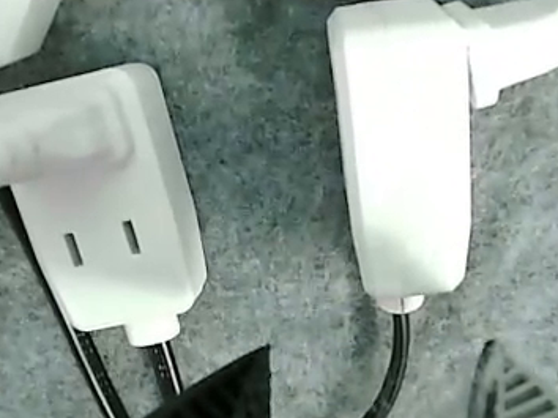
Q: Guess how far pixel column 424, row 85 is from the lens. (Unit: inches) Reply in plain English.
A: Measured from the camera, pixel column 424, row 85 is 4.4 in away.
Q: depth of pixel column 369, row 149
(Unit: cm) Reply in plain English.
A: The depth of pixel column 369, row 149 is 11.6 cm.
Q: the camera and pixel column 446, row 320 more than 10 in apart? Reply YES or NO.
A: NO
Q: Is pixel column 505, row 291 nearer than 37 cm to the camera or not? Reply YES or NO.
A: YES
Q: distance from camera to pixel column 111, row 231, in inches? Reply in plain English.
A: The camera sees pixel column 111, row 231 at a depth of 5.4 in.
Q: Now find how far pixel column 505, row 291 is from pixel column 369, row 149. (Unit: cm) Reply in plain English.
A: The real-world distance between pixel column 369, row 149 and pixel column 505, row 291 is approximately 5.7 cm.
